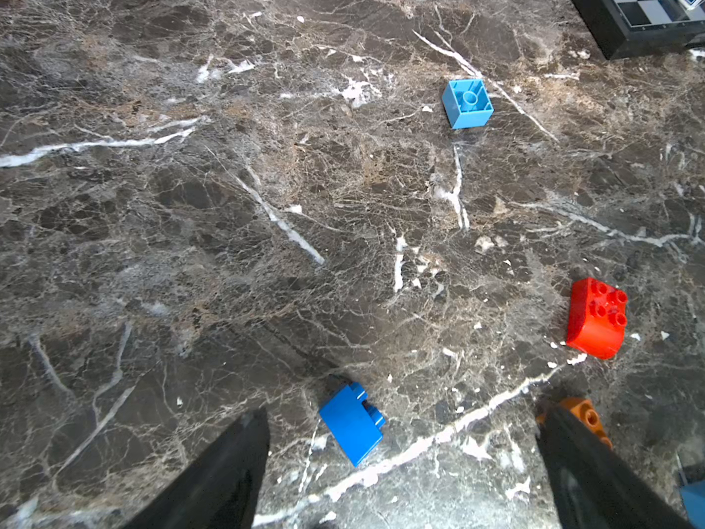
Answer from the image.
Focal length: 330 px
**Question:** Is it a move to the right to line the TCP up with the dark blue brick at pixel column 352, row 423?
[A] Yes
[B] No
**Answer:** B

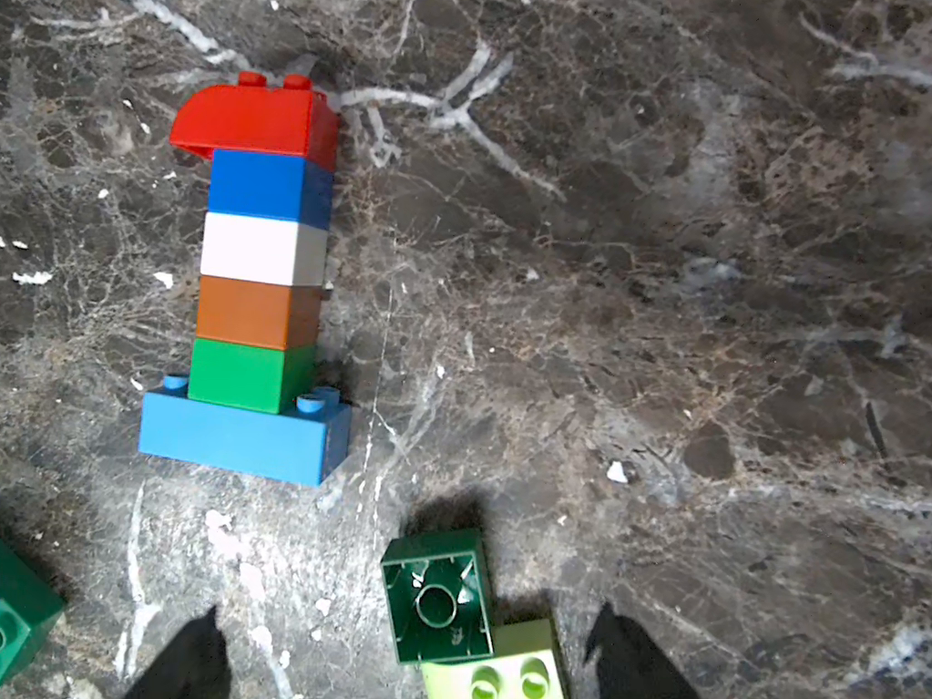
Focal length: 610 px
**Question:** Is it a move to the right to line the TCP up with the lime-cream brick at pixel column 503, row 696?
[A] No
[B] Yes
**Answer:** B

